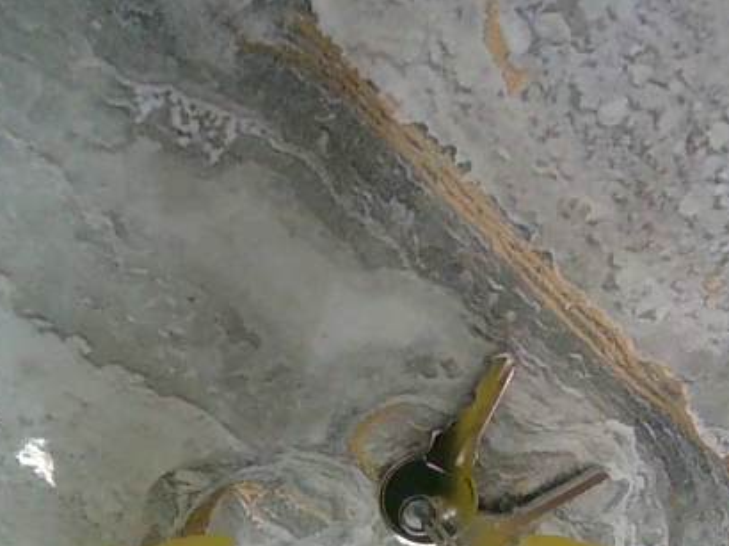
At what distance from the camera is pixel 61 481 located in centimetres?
9.0

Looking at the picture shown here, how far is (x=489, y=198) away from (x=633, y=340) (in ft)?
0.103

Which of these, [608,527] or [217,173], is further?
[608,527]

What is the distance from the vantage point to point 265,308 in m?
0.089

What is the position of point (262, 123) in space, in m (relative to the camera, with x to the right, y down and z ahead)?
(-0.012, -0.018, 0.084)

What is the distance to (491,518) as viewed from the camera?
104mm

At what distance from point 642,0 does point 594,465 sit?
0.065 metres

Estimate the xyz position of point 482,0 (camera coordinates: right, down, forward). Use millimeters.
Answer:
(14, -32, 84)

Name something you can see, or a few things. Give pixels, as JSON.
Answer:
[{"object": "ring", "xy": [441, 536]}]

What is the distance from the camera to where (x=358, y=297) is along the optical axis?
0.091 meters

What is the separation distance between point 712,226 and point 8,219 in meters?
0.092

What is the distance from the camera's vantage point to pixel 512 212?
92 millimetres

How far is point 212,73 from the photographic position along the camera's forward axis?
81mm

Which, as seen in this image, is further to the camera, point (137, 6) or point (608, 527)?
point (608, 527)

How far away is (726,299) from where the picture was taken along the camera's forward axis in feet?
0.332

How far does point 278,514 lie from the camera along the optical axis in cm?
9.7
